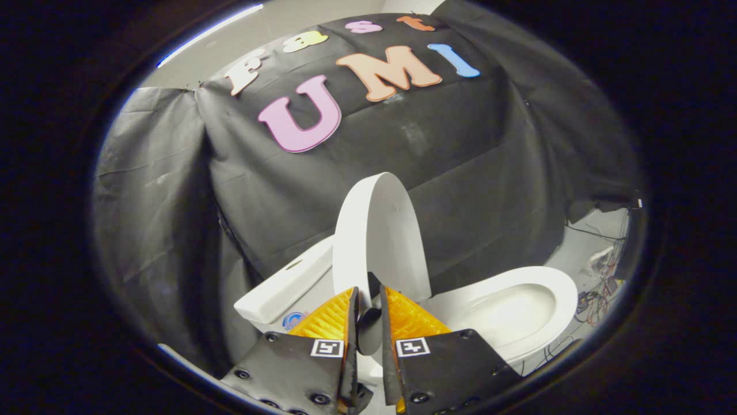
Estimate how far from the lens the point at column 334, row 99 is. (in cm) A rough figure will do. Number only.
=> 51
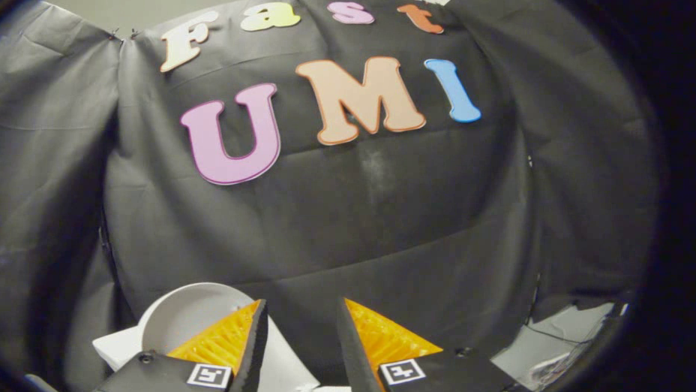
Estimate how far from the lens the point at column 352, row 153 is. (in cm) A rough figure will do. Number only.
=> 64
